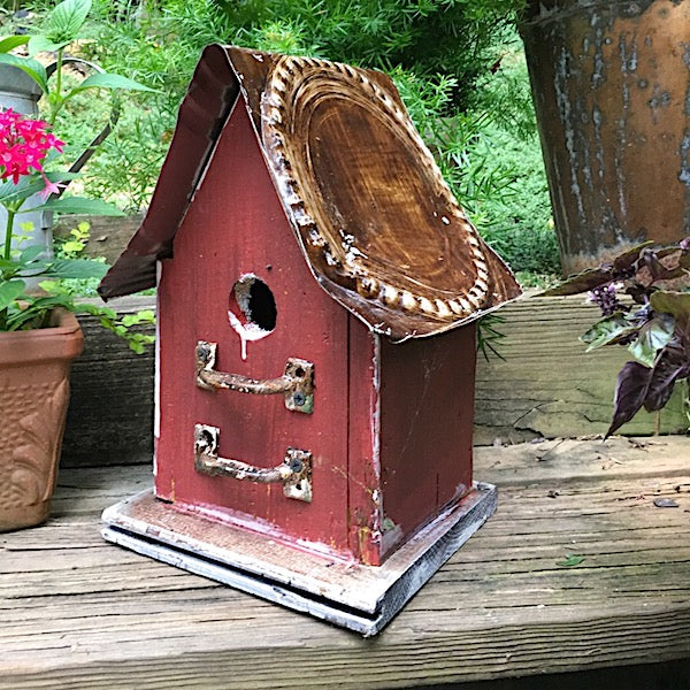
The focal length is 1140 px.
In the real world, how wide is the rusty tin roof?
(A) 15.7 inches
(B) 29.8 inches
(C) 8.3 inches
-> C
Please estimate the real-world length of the wooden birdhouse near x=307, y=340, taking its longest visible dimension.
(A) 5.9 inches
(B) 12.2 inches
(C) 17.4 inches
(D) 8.5 inches
-> B
How wide should I open the fingers to get around the wooden birdhouse near x=307, y=340?
(A) 13.6 inches
(B) 7.9 inches
-> B
I need the actual distance from the wooden birdhouse near x=307, y=340 to the birdhouse base board near x=292, y=562, not the on-screen one.
(A) 1.0 inches
(B) 0.5 inches
(C) 2.2 inches
(D) 4.7 inches
-> D
Estimate depth: the wooden birdhouse near x=307, y=340.
(A) 24.2 inches
(B) 11.8 inches
-> A
